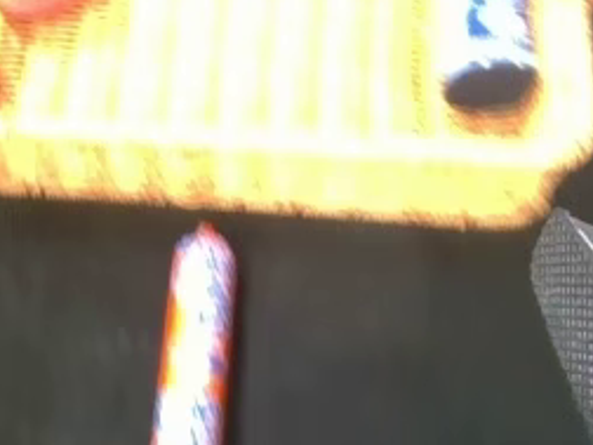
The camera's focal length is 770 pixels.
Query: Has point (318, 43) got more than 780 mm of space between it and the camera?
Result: No
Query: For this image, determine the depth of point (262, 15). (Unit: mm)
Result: ~462 mm
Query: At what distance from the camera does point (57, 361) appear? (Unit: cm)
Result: ~36.3 cm
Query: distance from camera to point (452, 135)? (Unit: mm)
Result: ~430 mm
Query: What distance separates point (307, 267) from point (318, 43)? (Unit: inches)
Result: ~5.5 in
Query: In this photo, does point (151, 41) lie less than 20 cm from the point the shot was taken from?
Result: No
